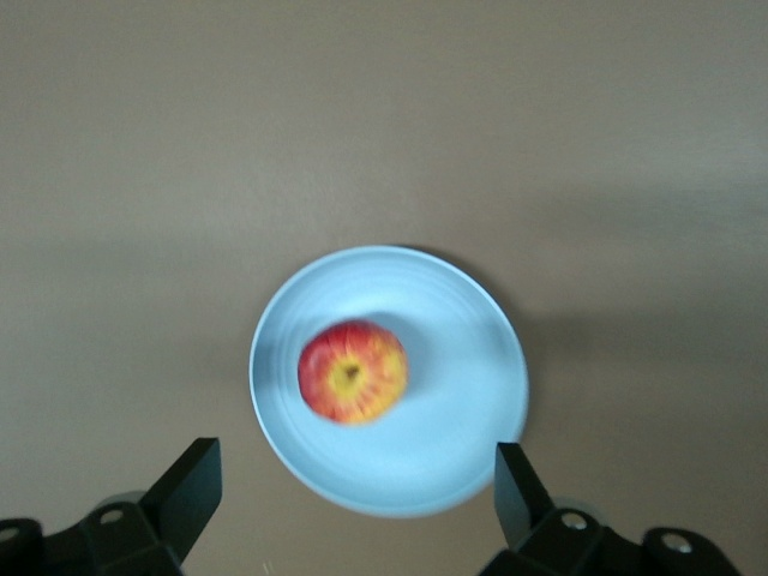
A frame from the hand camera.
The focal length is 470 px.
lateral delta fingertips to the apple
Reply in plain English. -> Looks like 1.1 cm to the left.
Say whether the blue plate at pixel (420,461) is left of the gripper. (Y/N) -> N.
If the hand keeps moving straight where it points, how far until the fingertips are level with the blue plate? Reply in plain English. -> 18.1 cm.
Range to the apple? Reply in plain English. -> Somewhere near 28.9 cm.
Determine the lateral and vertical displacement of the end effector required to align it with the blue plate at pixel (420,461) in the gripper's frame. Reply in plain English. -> It's 3.5 cm to the right and 8.1 cm down.
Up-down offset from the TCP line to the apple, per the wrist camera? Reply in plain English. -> Offset is 0.7 cm up.
